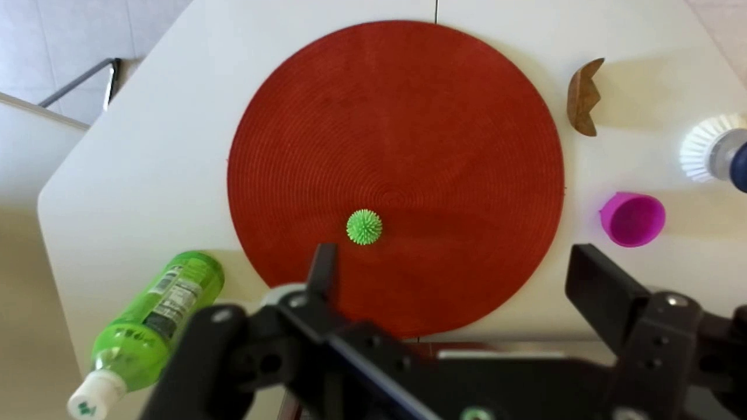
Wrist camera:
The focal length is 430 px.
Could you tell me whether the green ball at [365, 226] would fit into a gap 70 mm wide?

Yes.

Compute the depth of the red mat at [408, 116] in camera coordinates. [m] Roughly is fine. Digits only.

0.45

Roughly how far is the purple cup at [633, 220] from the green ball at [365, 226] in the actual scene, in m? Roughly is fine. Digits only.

0.29

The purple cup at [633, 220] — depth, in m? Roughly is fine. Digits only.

0.46

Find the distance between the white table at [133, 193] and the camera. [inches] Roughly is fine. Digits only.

19

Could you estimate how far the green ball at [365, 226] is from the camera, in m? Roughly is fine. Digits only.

0.45

